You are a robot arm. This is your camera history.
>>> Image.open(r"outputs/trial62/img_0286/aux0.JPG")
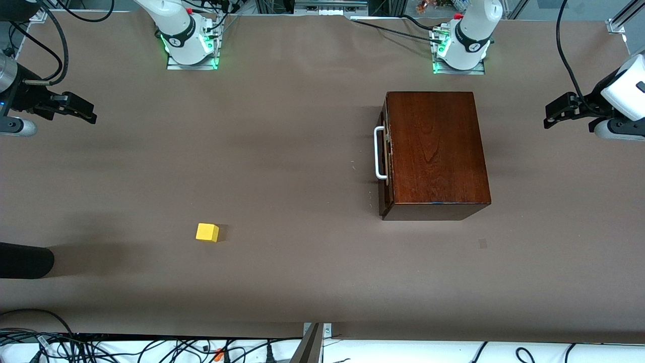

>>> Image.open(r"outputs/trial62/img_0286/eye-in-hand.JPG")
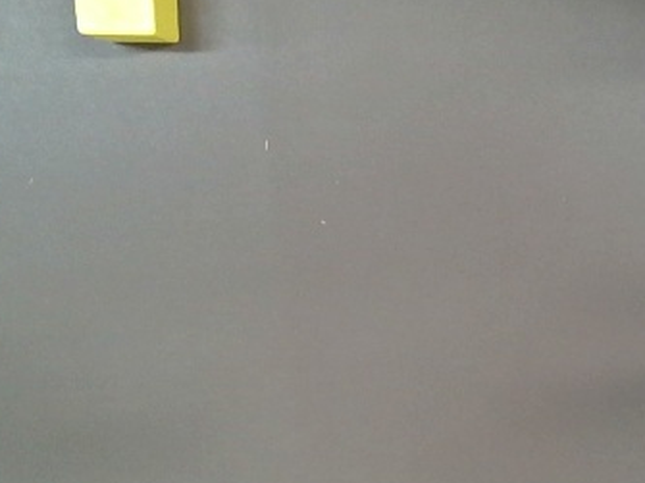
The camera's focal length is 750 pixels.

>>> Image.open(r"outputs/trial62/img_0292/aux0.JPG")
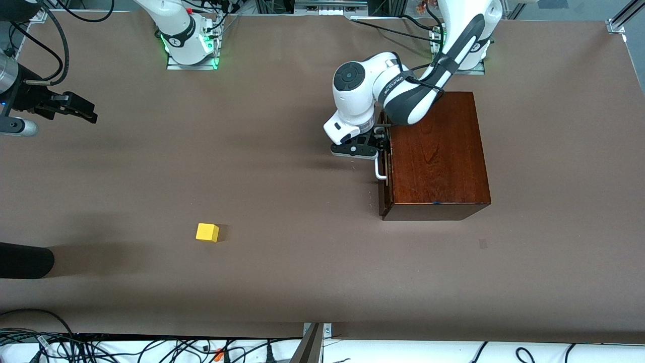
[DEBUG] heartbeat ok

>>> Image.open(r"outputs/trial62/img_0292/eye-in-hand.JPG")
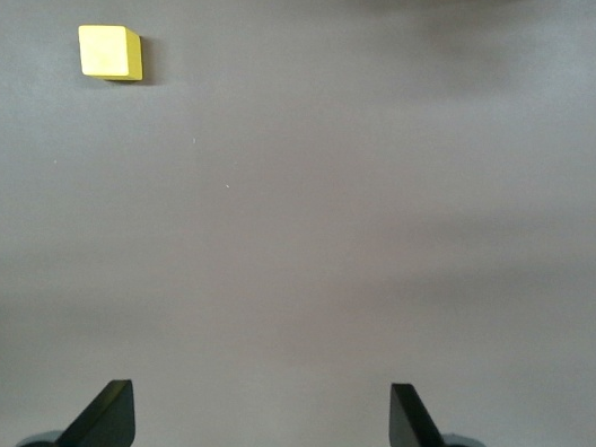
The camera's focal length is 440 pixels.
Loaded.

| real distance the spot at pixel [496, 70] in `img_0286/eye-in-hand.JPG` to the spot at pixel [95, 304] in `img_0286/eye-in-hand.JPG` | 341 millimeters. |
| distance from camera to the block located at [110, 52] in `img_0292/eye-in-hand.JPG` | 461 millimeters. |
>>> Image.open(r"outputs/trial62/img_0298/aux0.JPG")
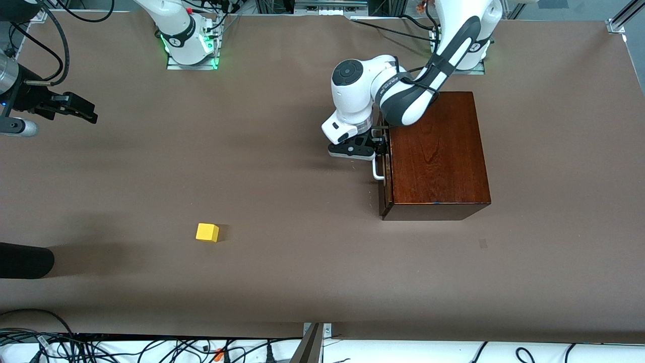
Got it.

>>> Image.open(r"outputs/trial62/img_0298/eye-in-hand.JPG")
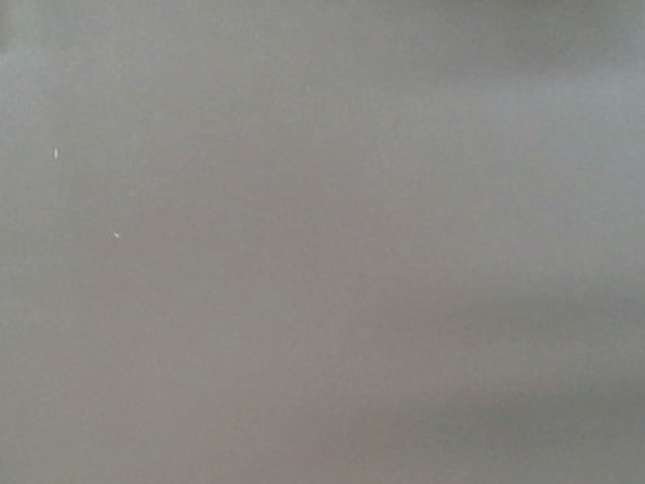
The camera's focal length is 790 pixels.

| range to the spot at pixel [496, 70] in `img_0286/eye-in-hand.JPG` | 518 millimeters. |
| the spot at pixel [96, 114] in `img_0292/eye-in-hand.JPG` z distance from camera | 520 millimeters. |
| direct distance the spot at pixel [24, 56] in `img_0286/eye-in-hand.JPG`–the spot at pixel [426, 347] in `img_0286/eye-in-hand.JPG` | 350 millimeters. |
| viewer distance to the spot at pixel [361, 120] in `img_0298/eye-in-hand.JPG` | 541 millimeters. |
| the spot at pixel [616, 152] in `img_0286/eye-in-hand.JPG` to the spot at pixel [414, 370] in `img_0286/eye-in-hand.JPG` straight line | 219 millimeters. |
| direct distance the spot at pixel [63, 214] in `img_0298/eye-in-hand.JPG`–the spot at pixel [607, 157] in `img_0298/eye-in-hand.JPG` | 371 millimeters. |
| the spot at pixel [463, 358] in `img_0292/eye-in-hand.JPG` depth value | 600 millimeters. |
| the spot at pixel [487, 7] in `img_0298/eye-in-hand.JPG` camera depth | 540 millimeters. |
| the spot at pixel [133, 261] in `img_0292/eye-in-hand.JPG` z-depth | 560 millimeters. |
